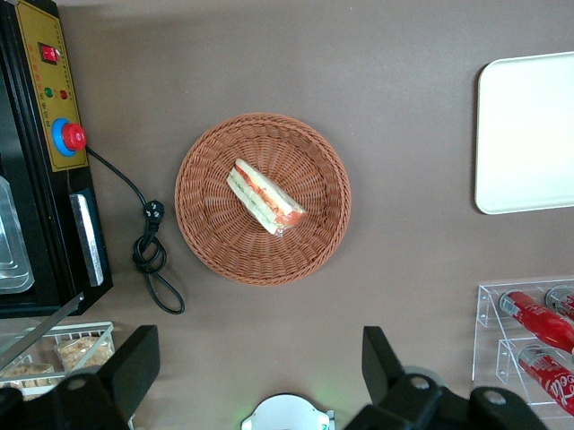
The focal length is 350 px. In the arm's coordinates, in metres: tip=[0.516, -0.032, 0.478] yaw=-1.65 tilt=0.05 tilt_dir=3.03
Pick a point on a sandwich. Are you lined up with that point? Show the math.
Sandwich: at (264, 197)
Spot straight below the gripper: (280, 202)
Offset right in the picture ≈ -0.025 m
Offset up in the picture ≈ 0.005 m
Picture right, in the arm's axes = (cos(yaw), sin(yaw)) = (cos(-1.65), sin(-1.65)) = (-0.079, -0.997)
Picture up, in the arm's axes = (-sin(yaw), cos(yaw)) = (0.997, -0.079)
Move = offset right * picture right + offset up * picture up = -0.025 * (-0.079, -0.997) + 0.005 * (0.997, -0.079) = (0.007, 0.025) m
Target = tip + move = (0.516, -0.032) + (0.007, 0.025) = (0.523, -0.007) m
Distance to move = sqrt(0.007^2 + 0.025^2) = 0.026 m
Lined up (within 0.02 m)? 0.026 >= 0.02, so no
